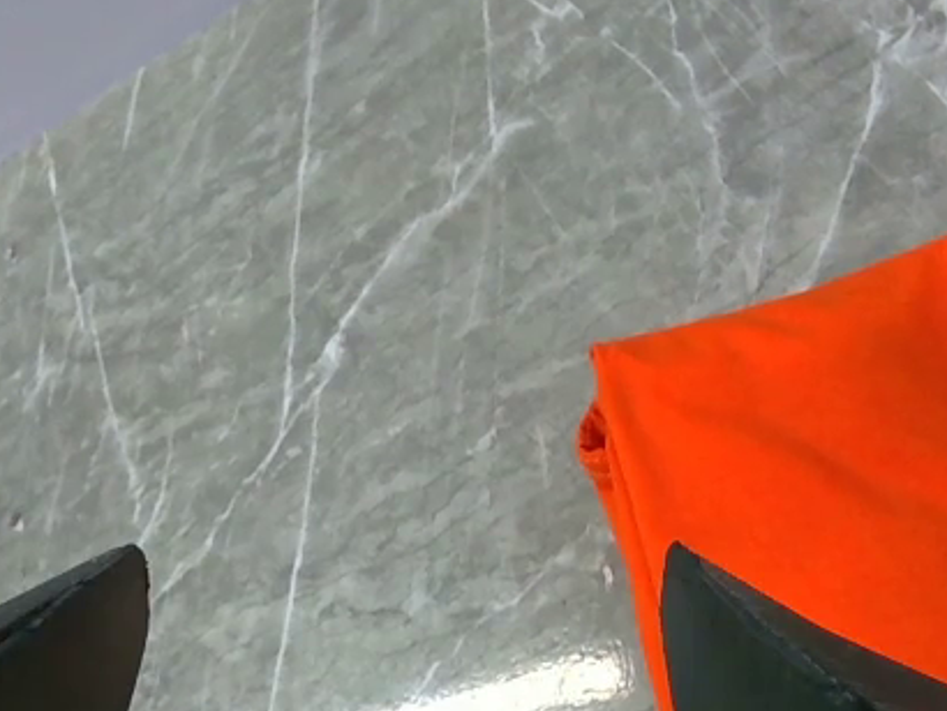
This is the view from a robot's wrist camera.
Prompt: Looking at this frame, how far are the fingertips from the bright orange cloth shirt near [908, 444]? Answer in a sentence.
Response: The gap from the gripper tips to the bright orange cloth shirt is around 8.7 inches.

